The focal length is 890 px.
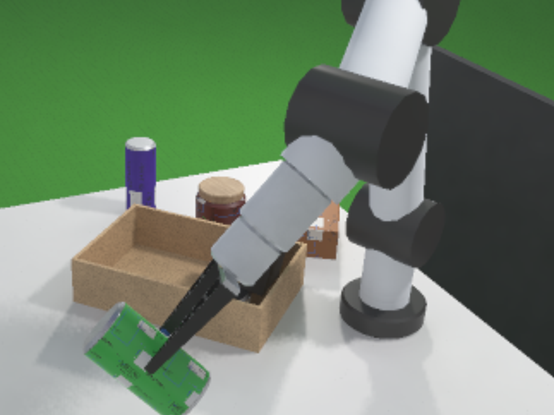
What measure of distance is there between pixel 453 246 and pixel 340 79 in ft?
3.289

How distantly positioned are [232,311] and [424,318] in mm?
300

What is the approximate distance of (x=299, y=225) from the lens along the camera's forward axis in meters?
0.870

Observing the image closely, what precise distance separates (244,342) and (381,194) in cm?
28.1

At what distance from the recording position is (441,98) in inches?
69.38

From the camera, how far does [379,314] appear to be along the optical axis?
1299 millimetres

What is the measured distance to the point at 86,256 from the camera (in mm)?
1332

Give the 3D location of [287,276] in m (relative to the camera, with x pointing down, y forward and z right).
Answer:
(0.102, 1.313, 0.015)

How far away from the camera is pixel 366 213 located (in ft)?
4.125

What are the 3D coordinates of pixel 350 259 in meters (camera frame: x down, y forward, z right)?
(0.088, 1.502, 0.123)

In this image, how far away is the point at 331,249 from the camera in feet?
4.887

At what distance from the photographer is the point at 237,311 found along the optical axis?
123.4 centimetres

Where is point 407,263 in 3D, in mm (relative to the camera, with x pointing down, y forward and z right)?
(78, 1251, 181)

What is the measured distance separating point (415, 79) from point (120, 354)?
0.502 meters

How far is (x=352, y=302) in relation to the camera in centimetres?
132.2

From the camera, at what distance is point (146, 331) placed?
878mm
